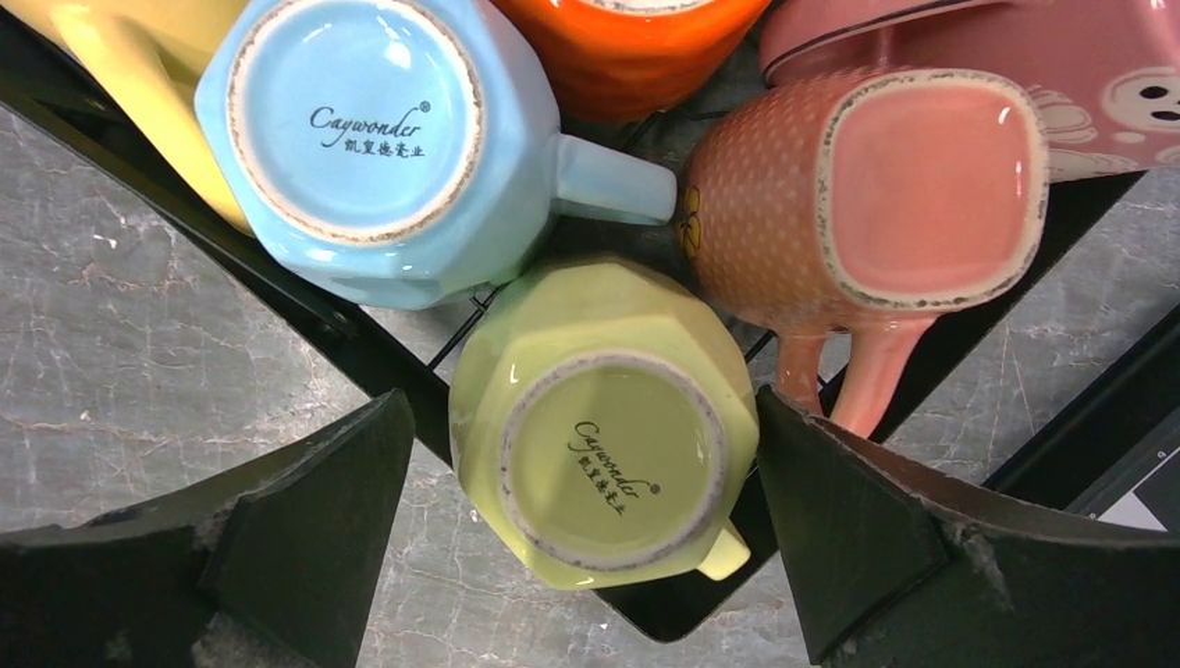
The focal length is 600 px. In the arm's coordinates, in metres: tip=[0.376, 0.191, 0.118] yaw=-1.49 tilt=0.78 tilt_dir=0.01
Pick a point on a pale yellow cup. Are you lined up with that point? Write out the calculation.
Pale yellow cup: pixel (604, 418)
Spot straight below the gripper: (580, 403)
Error right in the picture ≈ 0.003 m
Error up in the picture ≈ 0.004 m
Picture right, in the arm's axes = (cos(yaw), sin(yaw)) = (cos(-1.49), sin(-1.49)) = (0.081, -0.997)
Picture up, in the arm's axes = (-sin(yaw), cos(yaw)) = (0.997, 0.081)
Move = error right × picture right + error up × picture up = 0.003 × (0.081, -0.997) + 0.004 × (0.997, 0.081) = (0.004, -0.003) m
Target = tip + move = (0.376, 0.191) + (0.004, -0.003) = (0.380, 0.188) m
Distance to move = √(0.004² + (-0.003)²) = 0.005 m
Lined up (within 0.02 m)? 0.005 < 0.02, so yes
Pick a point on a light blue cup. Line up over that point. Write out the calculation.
Light blue cup: pixel (404, 166)
Spot straight below the gripper: (580, 403)
Error right in the picture ≈ -0.035 m
Error up in the picture ≈ 0.053 m
Picture right, in the arm's axes = (cos(yaw), sin(yaw)) = (cos(-1.49), sin(-1.49)) = (0.081, -0.997)
Picture up, in the arm's axes = (-sin(yaw), cos(yaw)) = (0.997, 0.081)
Move = error right × picture right + error up × picture up = -0.035 × (0.081, -0.997) + 0.053 × (0.997, 0.081) = (0.050, 0.039) m
Target = tip + move = (0.376, 0.191) + (0.050, 0.039) = (0.426, 0.230) m
Distance to move = √(0.050² + 0.039²) = 0.063 m
Lined up already (within 0.02 m)? 0.063 ≥ 0.02, so no
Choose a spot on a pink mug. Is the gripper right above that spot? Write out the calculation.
Pink mug: pixel (1087, 52)
Spot straight below the gripper: (580, 403)
Error right in the picture ≈ 0.108 m
Error up in the picture ≈ 0.080 m
Picture right, in the arm's axes = (cos(yaw), sin(yaw)) = (cos(-1.49), sin(-1.49)) = (0.081, -0.997)
Picture up, in the arm's axes = (-sin(yaw), cos(yaw)) = (0.997, 0.081)
Move = error right × picture right + error up × picture up = 0.108 × (0.081, -0.997) + 0.080 × (0.997, 0.081) = (0.089, -0.101) m
Target = tip + move = (0.376, 0.191) + (0.089, -0.101) = (0.465, 0.090) m
Distance to move = √(0.089² + (-0.101)²) = 0.135 m
Lined up (within 0.02 m)? 0.135 ≥ 0.02, so no
